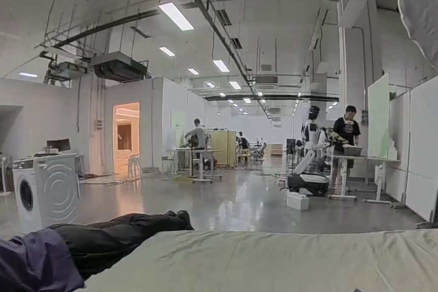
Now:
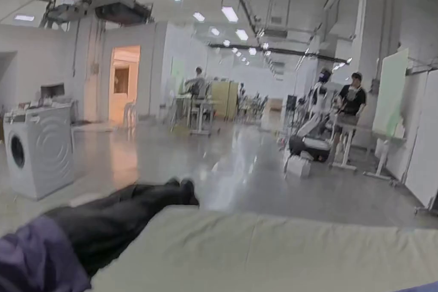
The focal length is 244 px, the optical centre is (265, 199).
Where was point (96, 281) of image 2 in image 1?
[89, 282]
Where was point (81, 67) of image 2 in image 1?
[85, 123]
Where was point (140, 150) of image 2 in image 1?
[145, 199]
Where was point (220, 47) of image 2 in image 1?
[216, 99]
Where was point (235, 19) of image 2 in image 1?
[227, 70]
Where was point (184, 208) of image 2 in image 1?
[177, 231]
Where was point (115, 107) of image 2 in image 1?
[120, 162]
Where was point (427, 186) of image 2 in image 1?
[426, 201]
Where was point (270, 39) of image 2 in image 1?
[262, 86]
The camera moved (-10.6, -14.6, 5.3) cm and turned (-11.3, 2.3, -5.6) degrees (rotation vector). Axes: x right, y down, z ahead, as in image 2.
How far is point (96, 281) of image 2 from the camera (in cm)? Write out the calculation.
In image 1: (89, 282)
Lens distortion: too large to triangulate
Depth by eye: about 54.1 cm
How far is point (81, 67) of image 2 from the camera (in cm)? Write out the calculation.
In image 1: (85, 123)
Lens distortion: too large to triangulate
Depth by eye: about 487.5 cm
